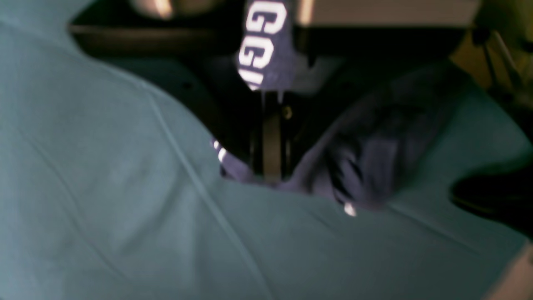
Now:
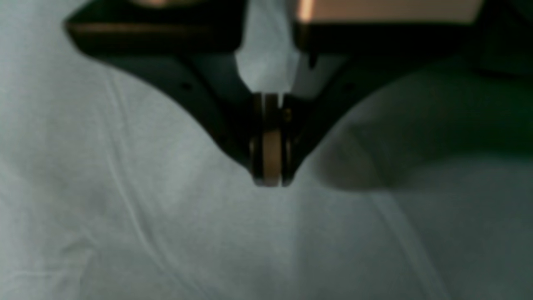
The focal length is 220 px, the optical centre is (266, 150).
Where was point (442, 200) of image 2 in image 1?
[259, 248]
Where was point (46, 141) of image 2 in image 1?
[17, 220]
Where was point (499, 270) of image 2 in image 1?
[283, 274]
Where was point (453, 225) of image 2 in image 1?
[263, 258]
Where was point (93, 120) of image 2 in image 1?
[51, 210]
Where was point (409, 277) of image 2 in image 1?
[242, 278]
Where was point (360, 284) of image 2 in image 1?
[220, 283]
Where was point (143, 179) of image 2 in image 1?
[92, 244]
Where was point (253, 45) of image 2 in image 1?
[166, 176]
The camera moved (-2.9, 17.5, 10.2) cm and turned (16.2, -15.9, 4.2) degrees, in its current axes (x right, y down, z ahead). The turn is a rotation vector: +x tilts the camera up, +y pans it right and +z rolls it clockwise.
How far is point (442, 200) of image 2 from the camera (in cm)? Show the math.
In image 1: (259, 248)
Lens distortion: small
Corrected for the turn = (259, 248) rotated by (-16.2, 15.9, -4.2) degrees = (338, 340)
Shift in y = 340 − 200 = 140 px
Pixels from centre = 340 − 150 = 190 px
Depth = (focal length × move down − pixels from centre × move ahead) / shift = (220 × 17.5 − 190 × 10.2) / 140 = (3850 − 1938) / 140 = 1912 / 140 = 13.7 cm
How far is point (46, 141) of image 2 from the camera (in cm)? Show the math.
In image 1: (17, 220)
Lens distortion: too large to triangulate
Estimated depth ≈ 16.9 cm
